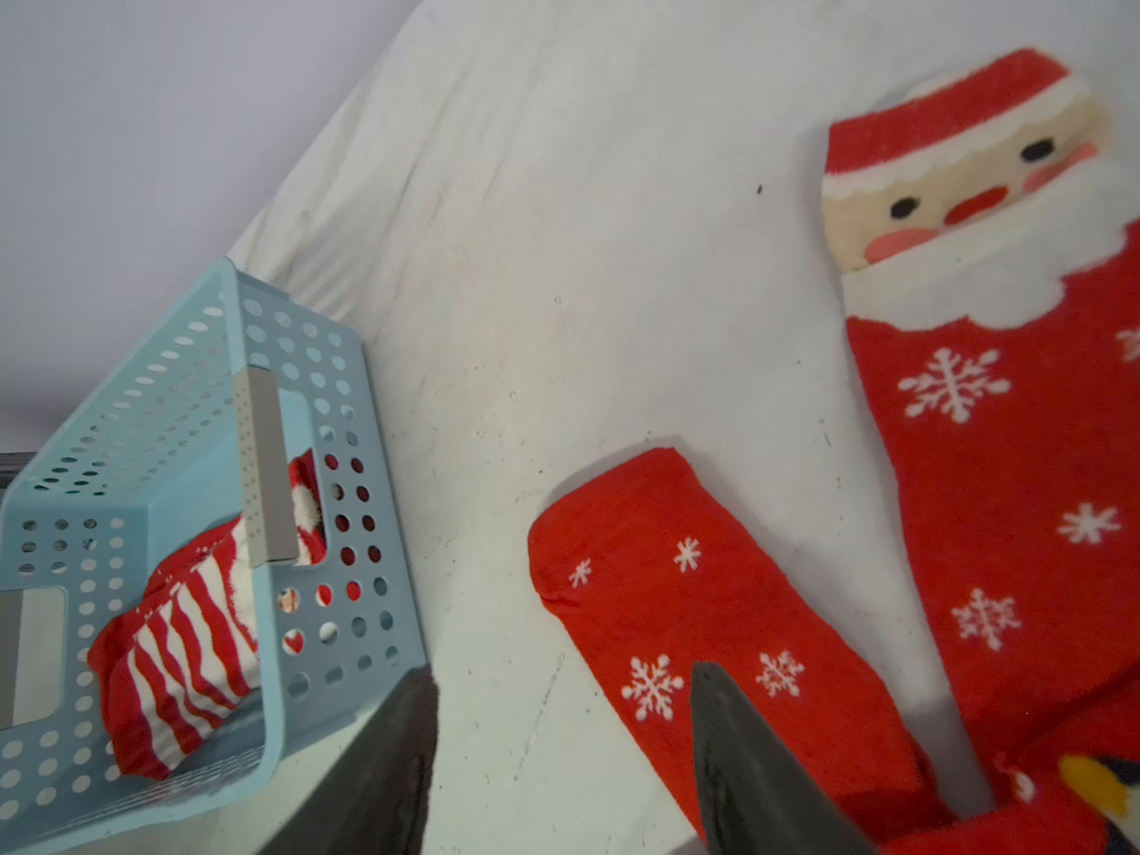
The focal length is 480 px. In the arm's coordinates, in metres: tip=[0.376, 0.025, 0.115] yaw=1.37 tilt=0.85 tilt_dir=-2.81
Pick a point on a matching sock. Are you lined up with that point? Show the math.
Matching sock: at (174, 654)
Where the gripper would land if it went straight down: (690, 626)
Offset right in the image ≈ -0.300 m
Offset up in the image ≈ -0.035 m
Image right, in the arm's axes = (cos(yaw), sin(yaw)) = (cos(1.37), sin(1.37)) = (0.199, 0.980)
Image up, in the arm's axes = (-sin(yaw), cos(yaw)) = (-0.980, 0.199)
Move = offset right × image right + offset up × image up = -0.300 × (0.199, 0.980) + (-0.035) × (-0.980, 0.199) = (-0.025, -0.301) m
New position = tip + move = (0.376, 0.025) + (-0.025, -0.301) = (0.351, -0.276) m
Distance to move = √((-0.025)² + (-0.301)²) = 0.302 m
Lined up (within 0.02 m)? 0.302 ≥ 0.02, so no
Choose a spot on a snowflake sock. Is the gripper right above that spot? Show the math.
Snowflake sock: at (659, 583)
Where the gripper would land if it went straight down: (690, 626)
Offset right in the image ≈ -0.012 m
Offset up in the image ≈ 0.013 m
Image right, in the arm's axes = (cos(yaw), sin(yaw)) = (cos(1.37), sin(1.37)) = (0.199, 0.980)
Image up, in the arm's axes = (-sin(yaw), cos(yaw)) = (-0.980, 0.199)
Move = offset right × image right + offset up × image up = -0.012 × (0.199, 0.980) + 0.013 × (-0.980, 0.199) = (-0.015, -0.009) m
New position = tip + move = (0.376, 0.025) + (-0.015, -0.009) = (0.361, 0.016) m
Distance to move = √((-0.015)² + (-0.009)²) = 0.017 m
Lined up (within 0.02 m)? 0.017 < 0.02, so yes
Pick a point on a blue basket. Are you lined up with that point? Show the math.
Blue basket: at (169, 452)
Where the gripper would land if it went straight down: (690, 626)
Offset right in the image ≈ -0.368 m
Offset up in the image ≈ 0.085 m
Image right, in the arm's axes = (cos(yaw), sin(yaw)) = (cos(1.37), sin(1.37)) = (0.199, 0.980)
Image up, in the arm's axes = (-sin(yaw), cos(yaw)) = (-0.980, 0.199)
Move = offset right × image right + offset up × image up = -0.368 × (0.199, 0.980) + 0.085 × (-0.980, 0.199) = (-0.157, -0.344) m
New position = tip + move = (0.376, 0.025) + (-0.157, -0.344) = (0.219, -0.319) m
Distance to move = √((-0.157)² + (-0.344)²) = 0.378 m
Lined up (within 0.02 m)? 0.378 ≥ 0.02, so no
